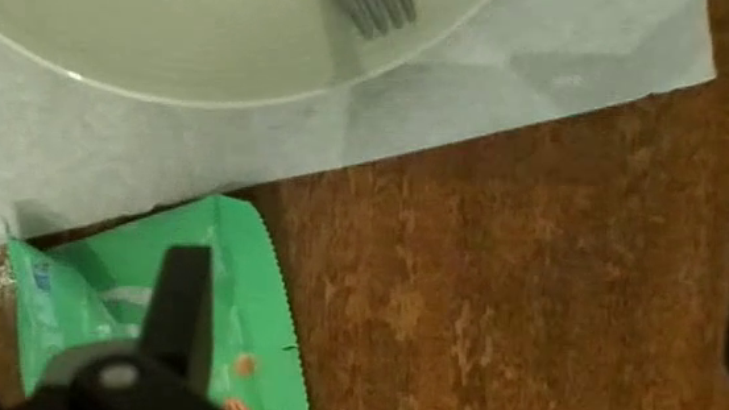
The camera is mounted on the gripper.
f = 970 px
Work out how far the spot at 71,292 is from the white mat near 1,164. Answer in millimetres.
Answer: 48 mm
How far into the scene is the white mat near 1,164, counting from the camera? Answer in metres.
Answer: 0.294 m
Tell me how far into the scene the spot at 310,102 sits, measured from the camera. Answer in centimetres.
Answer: 30.6 cm
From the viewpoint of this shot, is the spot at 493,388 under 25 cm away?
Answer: no
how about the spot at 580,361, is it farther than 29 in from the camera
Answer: no
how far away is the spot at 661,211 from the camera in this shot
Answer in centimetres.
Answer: 33.7 cm
